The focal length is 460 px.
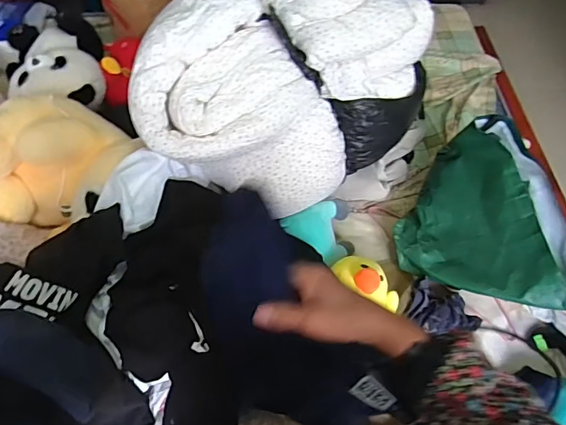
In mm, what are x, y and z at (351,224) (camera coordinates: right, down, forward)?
(167, 32, 1097)

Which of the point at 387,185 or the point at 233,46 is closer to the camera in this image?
the point at 233,46

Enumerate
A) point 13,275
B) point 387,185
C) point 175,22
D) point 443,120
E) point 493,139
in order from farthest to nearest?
point 443,120, point 387,185, point 493,139, point 175,22, point 13,275

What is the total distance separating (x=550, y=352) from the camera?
0.885m

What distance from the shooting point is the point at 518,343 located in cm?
90.1

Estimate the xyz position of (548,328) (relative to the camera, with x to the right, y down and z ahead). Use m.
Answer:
(0.565, 0.247, 0.924)

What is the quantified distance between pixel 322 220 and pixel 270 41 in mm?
342

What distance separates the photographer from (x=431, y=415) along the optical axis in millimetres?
366

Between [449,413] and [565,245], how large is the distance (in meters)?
0.661

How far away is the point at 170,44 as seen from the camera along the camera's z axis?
32.64 inches

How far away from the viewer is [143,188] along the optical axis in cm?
88.3

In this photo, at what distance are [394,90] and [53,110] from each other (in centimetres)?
66.4

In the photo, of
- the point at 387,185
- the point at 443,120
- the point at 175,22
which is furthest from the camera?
the point at 443,120

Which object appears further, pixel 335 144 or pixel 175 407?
pixel 335 144

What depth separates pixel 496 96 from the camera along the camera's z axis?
1311mm

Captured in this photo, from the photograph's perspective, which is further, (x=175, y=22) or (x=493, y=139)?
(x=493, y=139)

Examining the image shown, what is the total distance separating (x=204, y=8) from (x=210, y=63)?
0.091m

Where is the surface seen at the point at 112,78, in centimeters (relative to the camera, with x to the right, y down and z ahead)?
(-43.3, -33.4, 124.7)

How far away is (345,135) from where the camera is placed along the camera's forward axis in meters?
0.928

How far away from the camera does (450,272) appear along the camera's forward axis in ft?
3.018

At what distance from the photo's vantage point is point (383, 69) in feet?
2.951

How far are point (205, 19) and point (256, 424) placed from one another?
0.721m

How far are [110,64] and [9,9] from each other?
20.41 inches
